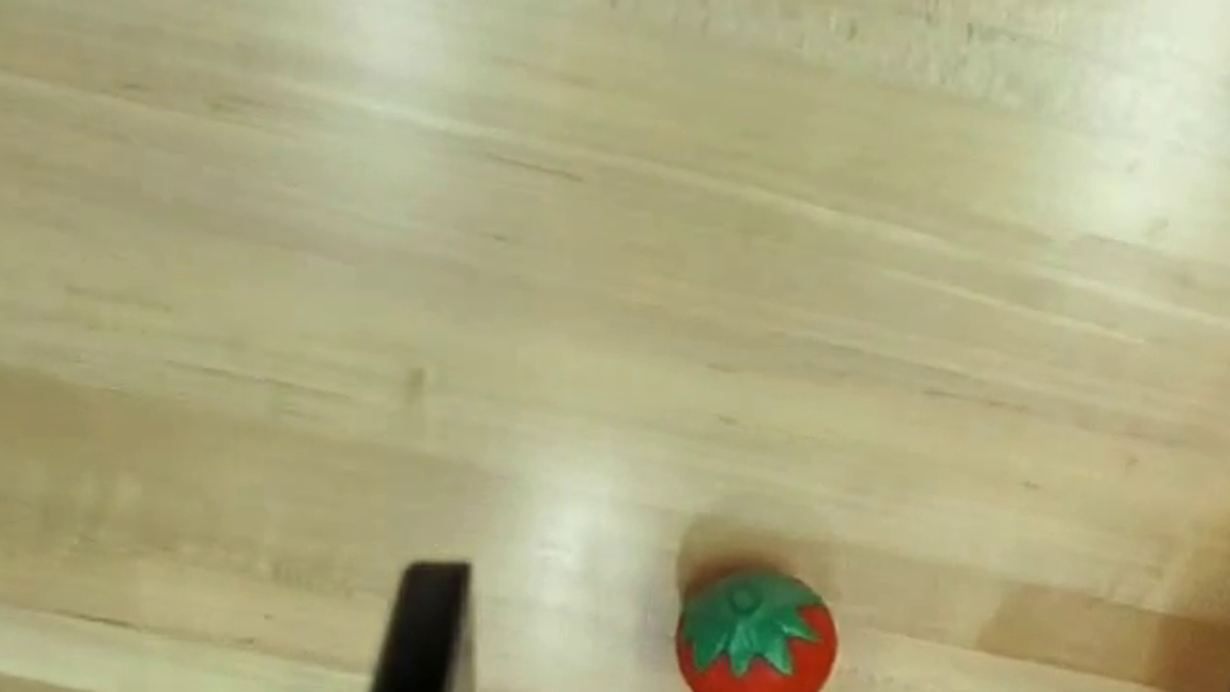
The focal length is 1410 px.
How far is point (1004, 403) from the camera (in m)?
0.389
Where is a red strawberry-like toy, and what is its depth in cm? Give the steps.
Position in the image: (759, 643)
Endpoints: (682, 609), (824, 680)
Apparent span = √((824 - 682)² + (680 - 609)²) = 159 px
Actual span ≈ 4.3 cm
Distance = focal length · actual span / apparent span = 1410 · 4.3 / 159 = 38.1 cm
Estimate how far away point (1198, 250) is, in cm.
37.0
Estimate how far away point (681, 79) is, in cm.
35.2
